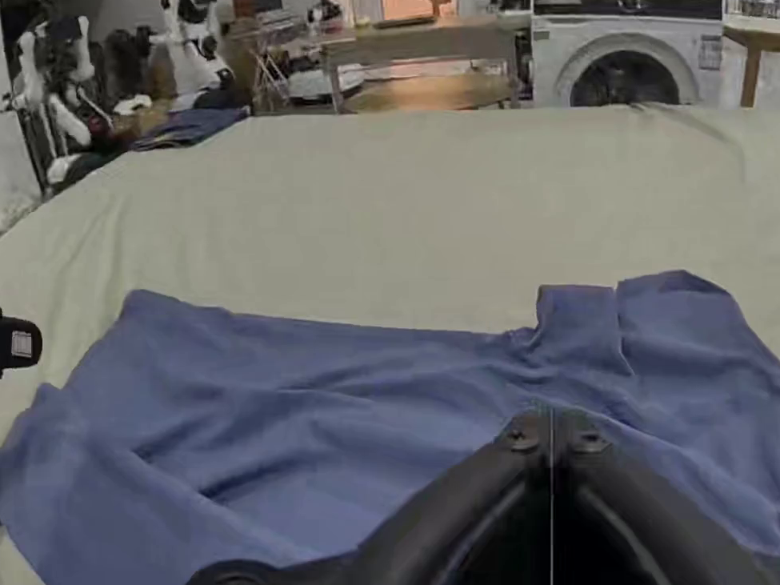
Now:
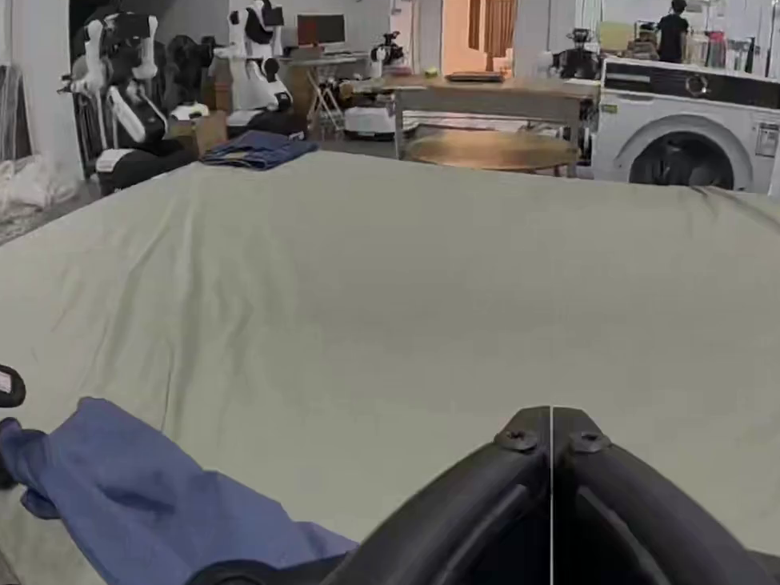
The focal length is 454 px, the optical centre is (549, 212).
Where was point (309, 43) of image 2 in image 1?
[246, 16]
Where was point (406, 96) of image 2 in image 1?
[339, 51]
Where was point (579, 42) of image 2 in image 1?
out of view
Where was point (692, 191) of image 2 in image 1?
[628, 108]
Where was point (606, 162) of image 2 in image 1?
[545, 89]
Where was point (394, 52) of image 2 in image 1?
[331, 10]
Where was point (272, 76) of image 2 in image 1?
[211, 54]
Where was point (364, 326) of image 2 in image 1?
[273, 284]
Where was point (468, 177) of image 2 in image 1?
[402, 121]
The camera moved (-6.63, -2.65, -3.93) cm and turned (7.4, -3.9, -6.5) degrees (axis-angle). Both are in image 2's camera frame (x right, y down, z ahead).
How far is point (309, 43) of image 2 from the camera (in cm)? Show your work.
Same point in image 1: (246, 16)
Lens distortion: too large to triangulate
Depth ≈ 473.8 cm
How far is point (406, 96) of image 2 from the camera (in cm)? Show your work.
Same point in image 1: (339, 51)
Lens distortion: too large to triangulate
Depth ≈ 168.7 cm
